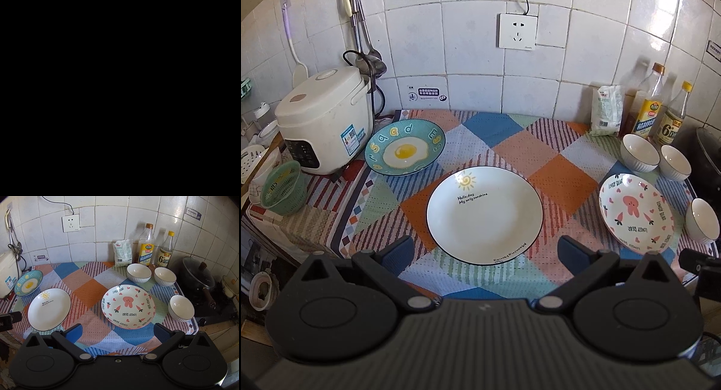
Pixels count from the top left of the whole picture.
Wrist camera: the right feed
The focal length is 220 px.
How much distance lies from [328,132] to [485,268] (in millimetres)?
415

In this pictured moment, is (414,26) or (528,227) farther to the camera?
(414,26)

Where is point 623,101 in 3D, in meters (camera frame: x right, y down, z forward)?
(0.390, -0.236, 0.498)

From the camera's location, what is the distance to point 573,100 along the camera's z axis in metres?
0.549

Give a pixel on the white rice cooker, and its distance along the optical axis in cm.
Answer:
(325, 120), 36.2 cm

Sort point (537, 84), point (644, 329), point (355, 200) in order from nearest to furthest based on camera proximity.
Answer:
1. point (644, 329)
2. point (355, 200)
3. point (537, 84)

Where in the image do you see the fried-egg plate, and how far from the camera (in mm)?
(405,147), 516 mm

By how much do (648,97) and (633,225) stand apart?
1.109 feet

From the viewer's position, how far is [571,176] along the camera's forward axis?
0.466 metres

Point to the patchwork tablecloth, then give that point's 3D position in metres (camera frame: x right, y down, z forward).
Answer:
[511,144], at (0.069, -0.100, 0.532)

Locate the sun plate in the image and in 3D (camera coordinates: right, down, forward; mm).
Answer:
(484,214), at (3, 52, 401)

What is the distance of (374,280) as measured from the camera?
0.069m

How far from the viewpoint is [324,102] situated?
13.61 inches

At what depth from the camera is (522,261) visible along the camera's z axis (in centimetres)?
34.7

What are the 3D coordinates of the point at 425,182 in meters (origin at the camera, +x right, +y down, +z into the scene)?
(-0.120, -0.006, 0.457)

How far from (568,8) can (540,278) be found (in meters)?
0.561

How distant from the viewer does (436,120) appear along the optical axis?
1.927 feet

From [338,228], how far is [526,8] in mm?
621

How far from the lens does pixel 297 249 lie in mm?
421

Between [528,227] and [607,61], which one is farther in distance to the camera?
[607,61]

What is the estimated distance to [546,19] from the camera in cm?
38.8
